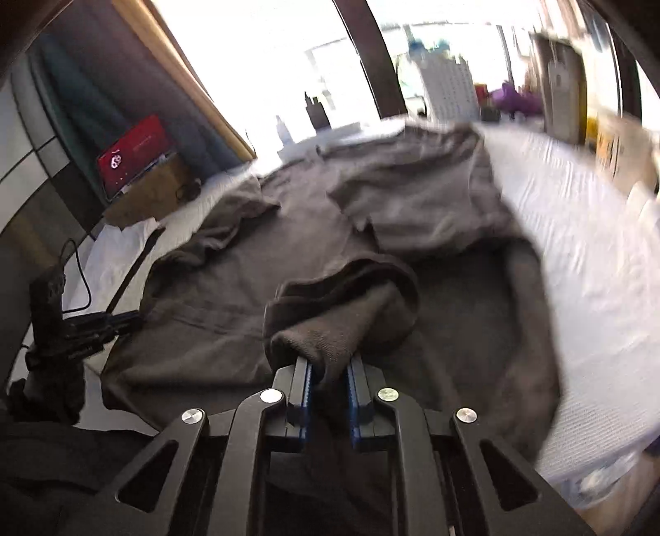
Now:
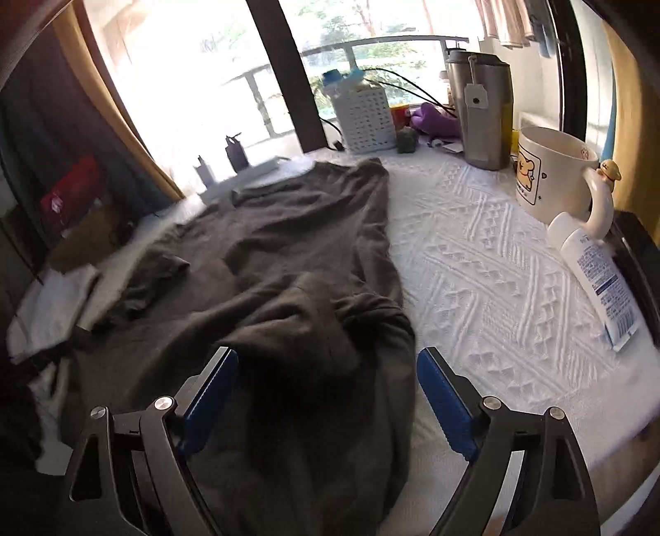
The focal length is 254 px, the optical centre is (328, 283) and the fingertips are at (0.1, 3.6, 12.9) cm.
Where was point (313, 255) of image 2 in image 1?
[429, 194]
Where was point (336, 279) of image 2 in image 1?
[459, 214]
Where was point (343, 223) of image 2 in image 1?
[452, 171]
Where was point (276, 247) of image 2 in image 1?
[388, 186]
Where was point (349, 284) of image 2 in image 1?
[472, 216]
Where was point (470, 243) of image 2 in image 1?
[568, 202]
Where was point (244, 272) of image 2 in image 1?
[355, 206]
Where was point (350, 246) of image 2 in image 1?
[465, 189]
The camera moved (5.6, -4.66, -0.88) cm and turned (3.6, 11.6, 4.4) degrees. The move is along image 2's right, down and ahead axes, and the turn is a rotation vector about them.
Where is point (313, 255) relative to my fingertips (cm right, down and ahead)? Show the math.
In image 1: (429, 194)
Lens distortion: too large to triangulate
Depth ≈ 24.0 cm
Right of the camera = (x - centre x) × depth / focal length = (313 - 328) × 24.0 / 254 = -1.4 cm
Down from the camera = (y - centre y) × depth / focal length = (255 - 283) × 24.0 / 254 = -2.6 cm
From the fingertips = (right, down, depth) - fingertips = (-1.4, -2.6, 24.0) - (0.1, 3.6, 12.9) = (-1.5, -6.2, 11.1) cm
Between the fingers? no
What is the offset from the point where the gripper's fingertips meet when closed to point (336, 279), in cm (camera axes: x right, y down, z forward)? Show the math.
In image 1: (459, 214)
Lens distortion: too large to triangulate
Depth ≈ 20.6 cm
Right of the camera = (x - centre x) × depth / focal length = (336 - 328) × 20.6 / 254 = 0.6 cm
Down from the camera = (y - centre y) × depth / focal length = (279 - 283) × 20.6 / 254 = -0.3 cm
From the fingertips = (right, down, depth) - fingertips = (0.6, -0.3, 20.6) - (0.1, 3.6, 12.9) = (0.5, -3.9, 7.7) cm
Between the fingers? no
